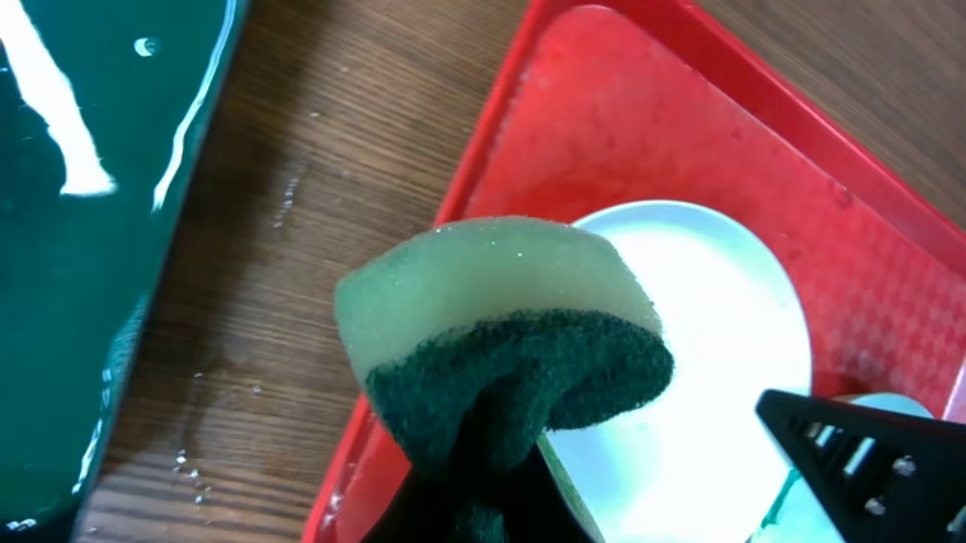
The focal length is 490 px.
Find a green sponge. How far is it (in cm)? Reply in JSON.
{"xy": [498, 319], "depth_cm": 6.6}
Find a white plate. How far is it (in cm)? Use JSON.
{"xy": [679, 468], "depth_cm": 25.3}
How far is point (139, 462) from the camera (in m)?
0.168
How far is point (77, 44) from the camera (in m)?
0.149
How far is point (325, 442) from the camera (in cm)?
19.0
